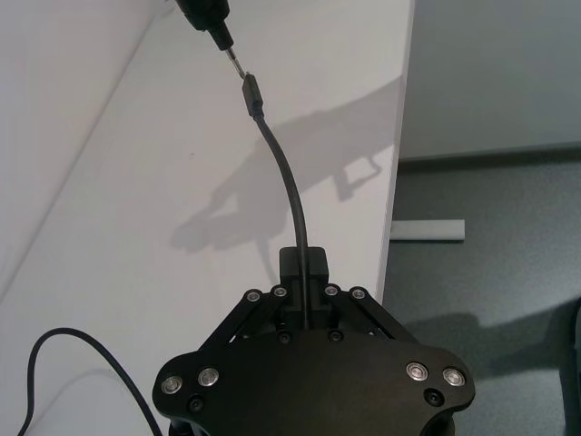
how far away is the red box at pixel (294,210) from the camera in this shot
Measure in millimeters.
No red box in view, so I can't say.
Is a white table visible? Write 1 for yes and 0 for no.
1
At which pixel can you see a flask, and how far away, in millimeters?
The camera can't see the flask from here.
